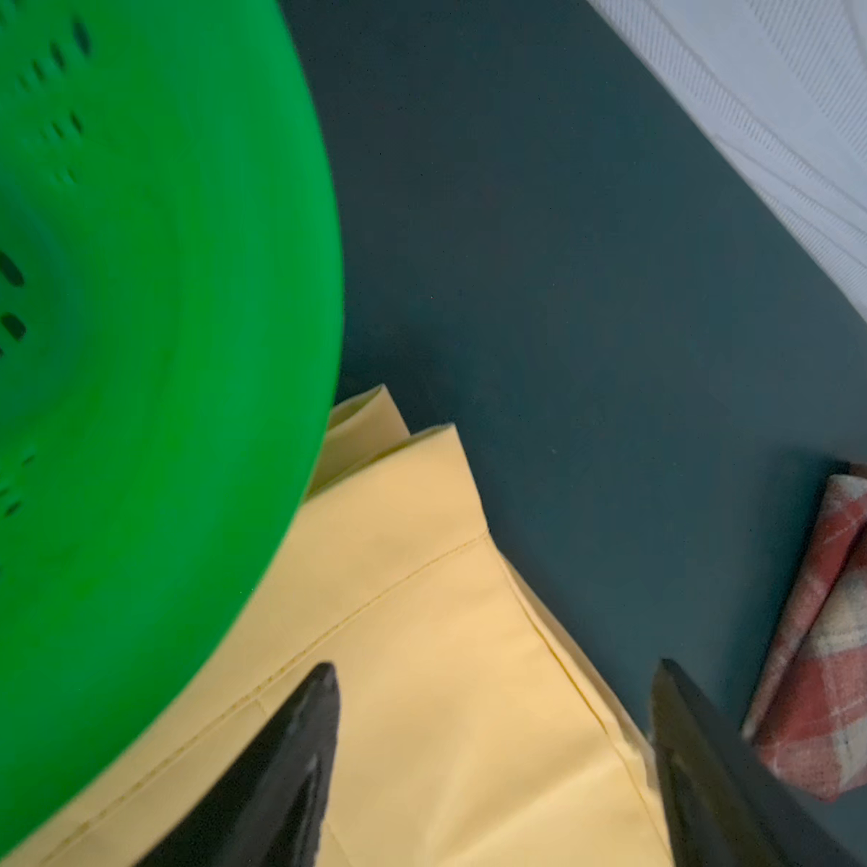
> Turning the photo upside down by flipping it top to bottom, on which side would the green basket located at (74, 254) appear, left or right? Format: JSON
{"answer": "left"}
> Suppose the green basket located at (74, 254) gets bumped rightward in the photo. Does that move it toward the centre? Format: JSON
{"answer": "yes"}
